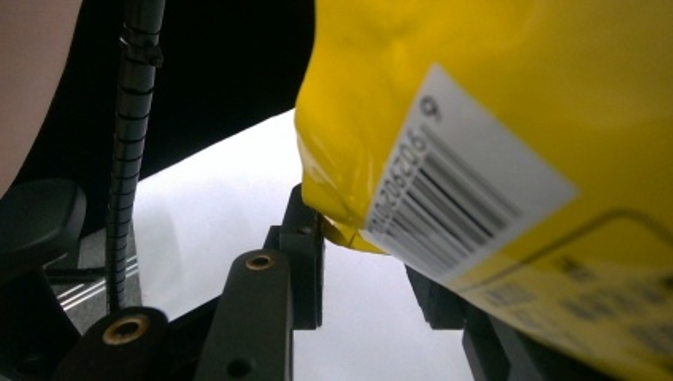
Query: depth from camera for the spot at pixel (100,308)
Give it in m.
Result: 1.088 m
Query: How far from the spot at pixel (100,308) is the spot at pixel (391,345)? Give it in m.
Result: 1.205 m
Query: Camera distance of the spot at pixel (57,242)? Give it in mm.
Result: 238 mm
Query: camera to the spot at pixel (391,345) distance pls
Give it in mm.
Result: 215 mm
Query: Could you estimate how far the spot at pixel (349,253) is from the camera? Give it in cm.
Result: 26.6 cm
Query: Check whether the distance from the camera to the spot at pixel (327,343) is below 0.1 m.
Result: Nope
